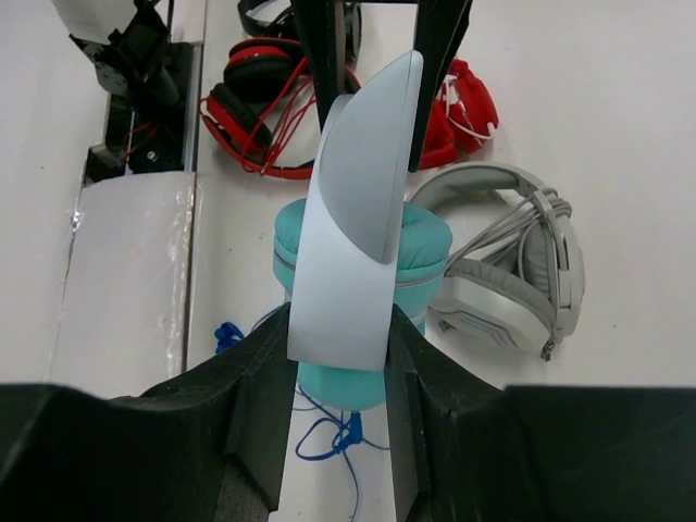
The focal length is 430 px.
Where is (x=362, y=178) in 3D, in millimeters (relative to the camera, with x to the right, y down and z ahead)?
(1, -21, 113)

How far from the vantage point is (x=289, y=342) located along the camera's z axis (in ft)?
0.393

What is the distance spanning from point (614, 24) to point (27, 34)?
0.832 m

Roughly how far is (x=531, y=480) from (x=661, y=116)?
634 millimetres

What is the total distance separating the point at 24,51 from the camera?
0.614m

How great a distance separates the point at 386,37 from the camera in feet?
1.903

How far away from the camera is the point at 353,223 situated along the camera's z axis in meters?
0.115

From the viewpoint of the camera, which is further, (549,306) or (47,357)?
(47,357)

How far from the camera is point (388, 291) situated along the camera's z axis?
0.382ft

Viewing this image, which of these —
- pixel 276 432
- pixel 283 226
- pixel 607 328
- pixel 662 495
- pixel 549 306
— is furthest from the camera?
pixel 607 328

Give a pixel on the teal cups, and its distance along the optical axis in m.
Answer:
(426, 245), 0.169 m

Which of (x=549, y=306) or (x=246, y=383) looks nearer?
(x=246, y=383)

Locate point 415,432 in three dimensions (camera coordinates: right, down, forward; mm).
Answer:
(9, 27, 65)

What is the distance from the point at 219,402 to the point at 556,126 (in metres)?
0.558

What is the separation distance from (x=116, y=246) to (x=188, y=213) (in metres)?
0.092

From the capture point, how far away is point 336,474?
0.418 meters

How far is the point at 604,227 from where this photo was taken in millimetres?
478

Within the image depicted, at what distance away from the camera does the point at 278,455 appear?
0.347 feet
